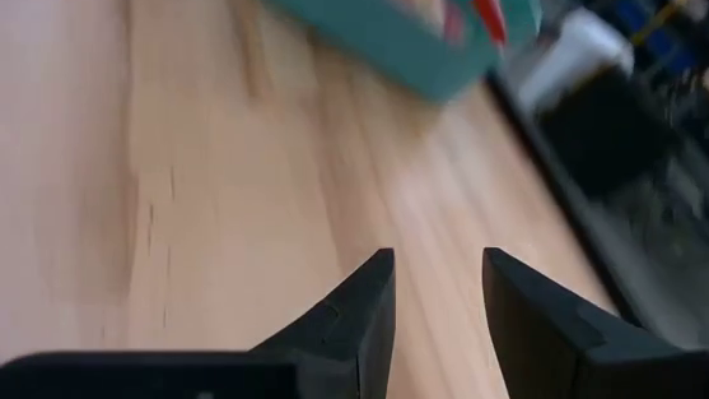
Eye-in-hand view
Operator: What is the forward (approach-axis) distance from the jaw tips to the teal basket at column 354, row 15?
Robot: 29.1 cm
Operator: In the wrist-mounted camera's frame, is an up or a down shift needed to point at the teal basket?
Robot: up
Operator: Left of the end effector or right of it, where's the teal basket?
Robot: left
